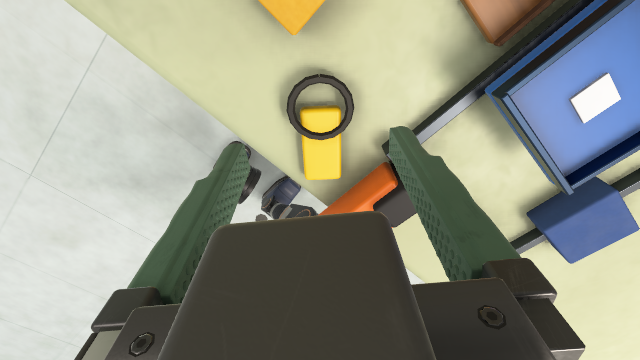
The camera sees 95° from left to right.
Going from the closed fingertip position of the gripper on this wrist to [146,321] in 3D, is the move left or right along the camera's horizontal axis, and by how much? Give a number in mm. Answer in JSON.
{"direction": "left", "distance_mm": 35}

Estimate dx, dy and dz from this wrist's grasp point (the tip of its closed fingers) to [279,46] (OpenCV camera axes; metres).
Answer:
(-0.043, -0.130, 0.157)

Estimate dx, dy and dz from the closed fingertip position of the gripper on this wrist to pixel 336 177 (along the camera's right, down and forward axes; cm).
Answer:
(2.4, 1.5, 22.7)

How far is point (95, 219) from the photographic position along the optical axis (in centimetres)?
138.2

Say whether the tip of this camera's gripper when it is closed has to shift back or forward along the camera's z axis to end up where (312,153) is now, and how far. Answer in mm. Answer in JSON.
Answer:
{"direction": "forward", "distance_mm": 207}

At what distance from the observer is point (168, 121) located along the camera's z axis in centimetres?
113.6

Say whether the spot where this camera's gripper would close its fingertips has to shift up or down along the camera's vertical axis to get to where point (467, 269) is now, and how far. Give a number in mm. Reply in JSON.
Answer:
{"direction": "down", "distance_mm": 42}

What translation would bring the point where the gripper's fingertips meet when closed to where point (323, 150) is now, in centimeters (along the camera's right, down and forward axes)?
(0.6, -2.0, 20.5)

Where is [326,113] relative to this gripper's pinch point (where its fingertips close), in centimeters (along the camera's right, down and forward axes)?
(0.9, -6.1, 18.0)

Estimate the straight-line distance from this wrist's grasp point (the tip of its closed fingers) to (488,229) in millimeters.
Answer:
101

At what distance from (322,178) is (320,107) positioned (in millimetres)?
96

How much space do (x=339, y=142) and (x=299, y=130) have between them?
0.05 m

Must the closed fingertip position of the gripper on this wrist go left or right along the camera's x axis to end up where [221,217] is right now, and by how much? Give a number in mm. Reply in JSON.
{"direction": "left", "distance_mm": 40}

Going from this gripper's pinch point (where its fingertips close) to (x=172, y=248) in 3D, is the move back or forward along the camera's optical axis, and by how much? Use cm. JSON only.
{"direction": "back", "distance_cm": 7.3}

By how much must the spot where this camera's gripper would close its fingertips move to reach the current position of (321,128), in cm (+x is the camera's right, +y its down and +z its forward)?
(0.3, -4.5, 18.9)

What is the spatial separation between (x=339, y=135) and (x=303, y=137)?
4.5cm

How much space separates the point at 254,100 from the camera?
35.6cm

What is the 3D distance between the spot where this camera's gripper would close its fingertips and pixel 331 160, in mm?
214

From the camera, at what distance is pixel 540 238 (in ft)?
1.51

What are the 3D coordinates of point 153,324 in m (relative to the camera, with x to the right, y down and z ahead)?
(-0.035, 0.030, 0.061)
